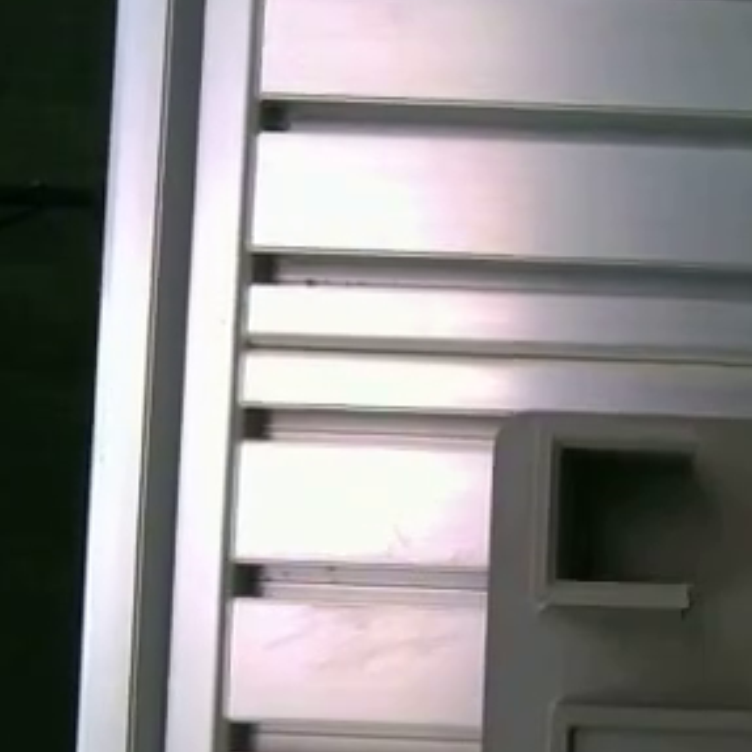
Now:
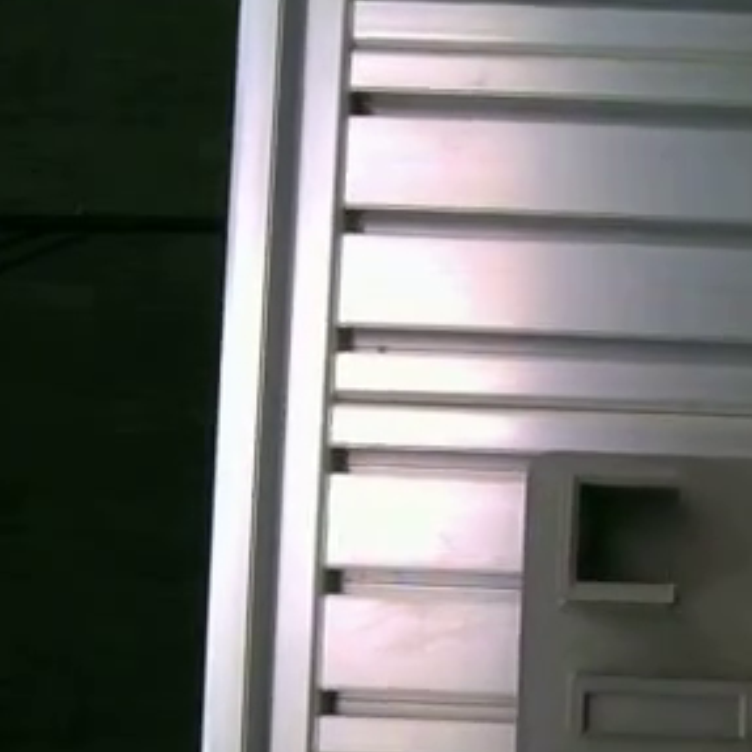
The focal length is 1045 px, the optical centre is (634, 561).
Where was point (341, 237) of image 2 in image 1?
[257, 135]
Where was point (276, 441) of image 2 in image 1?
[171, 398]
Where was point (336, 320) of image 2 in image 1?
[251, 244]
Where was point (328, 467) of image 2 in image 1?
[240, 433]
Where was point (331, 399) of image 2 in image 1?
[243, 345]
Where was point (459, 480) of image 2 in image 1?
[410, 450]
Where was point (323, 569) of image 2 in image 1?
[233, 564]
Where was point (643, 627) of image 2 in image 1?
[647, 640]
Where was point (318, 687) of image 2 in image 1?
[225, 717]
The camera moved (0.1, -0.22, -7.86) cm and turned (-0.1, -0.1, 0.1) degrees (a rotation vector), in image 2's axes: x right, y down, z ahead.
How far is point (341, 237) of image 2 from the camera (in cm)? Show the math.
Match in image 1: (257, 135)
Lens distortion: small
Without the rotation = (257, 135) rotated by (0.1, 0.1, -0.1) degrees = (258, 134)
Parallax in y = 134 - 237 = -103 px
Pixels from centre = 134 - 561 = -427 px
Depth = (focal length * move down - pixels from centre * move ahead) / parallax = (1045 * (-0.22) - (-427) * (-7.86)) / (-103) = (-229.9 - 3356.22) / (-103) = -3586.12 / (-103) = 34.8 cm
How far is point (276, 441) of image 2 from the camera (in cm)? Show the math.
Match in image 1: (171, 398)
Lens distortion: small
Without the rotation = (171, 398) rotated by (0.1, 0.1, -0.1) degrees = (173, 397)
Parallax in x = 173 - 276 = -103 px
Pixels from centre = 173 - 634 = -461 px
Depth = (focal length * move right - pixels from centre * move ahead) / parallax = (1045 * 0.1 - (-461) * (-7.86)) / (-103) = (104.5 - 3623.46) / (-103) = -3518.96 / (-103) = 34.2 cm
